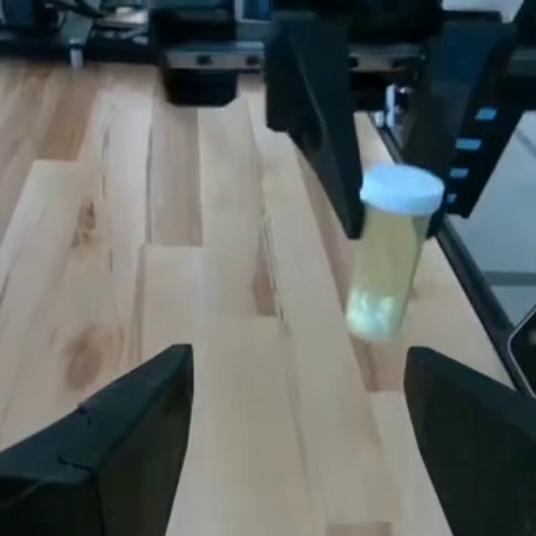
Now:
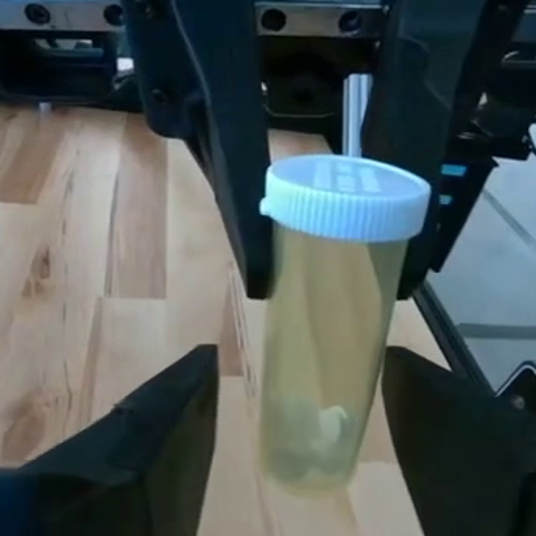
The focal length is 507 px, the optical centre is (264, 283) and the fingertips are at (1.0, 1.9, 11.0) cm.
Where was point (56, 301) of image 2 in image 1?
[103, 250]
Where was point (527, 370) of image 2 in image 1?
out of view
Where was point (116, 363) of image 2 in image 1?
[160, 305]
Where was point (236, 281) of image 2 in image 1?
[268, 229]
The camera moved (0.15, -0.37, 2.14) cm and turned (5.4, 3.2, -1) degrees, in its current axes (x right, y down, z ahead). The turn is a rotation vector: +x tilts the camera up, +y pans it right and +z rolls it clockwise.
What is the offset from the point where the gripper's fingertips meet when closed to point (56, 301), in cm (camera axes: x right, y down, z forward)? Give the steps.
Same point in image 1: (103, 250)
Lens distortion: small
With the camera's turn undone = (103, 250) rotated by (-5.4, -3.2, 1) degrees = (72, 295)
Parallax in x = 72 - 56 = 16 px
Pixels from centre = 72 - 264 = -192 px
Depth = (focal length * move right - pixels from centre * move ahead) / parallax = (507 * 0.15 - (-192) * 2.14) / 16 = (76.05 - (-410.88)) / 16 = 486.93 / 16 = 30.4 cm
Right of the camera = (x - centre x) * depth / focal length = (56 - 264) * 30.4 / 507 = -12.5 cm
Down from the camera = (y - centre y) * depth / focal length = (301 - 283) * 30.4 / 507 = 1.1 cm
From the fingertips = (right, down, depth) - fingertips = (-12.5, 1.1, 30.4) - (1.0, 1.9, 11.0) = (-13.5, -0.8, 19.4) cm
If I closed now, would that point be between the fingertips? no
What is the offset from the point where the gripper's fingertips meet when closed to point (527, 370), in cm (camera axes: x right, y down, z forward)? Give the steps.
Same point in image 1: out of view, so can't triangulate
Depth by eye ~ 26.1 cm
Right of the camera ~ 13.7 cm
Down from the camera ~ 4.5 cm
From the fingertips = (right, down, depth) - fingertips = (13.7, 4.5, 26.1) - (1.0, 1.9, 11.0) = (12.7, 2.6, 15.1) cm
If I closed now, would that point be between the fingertips? no
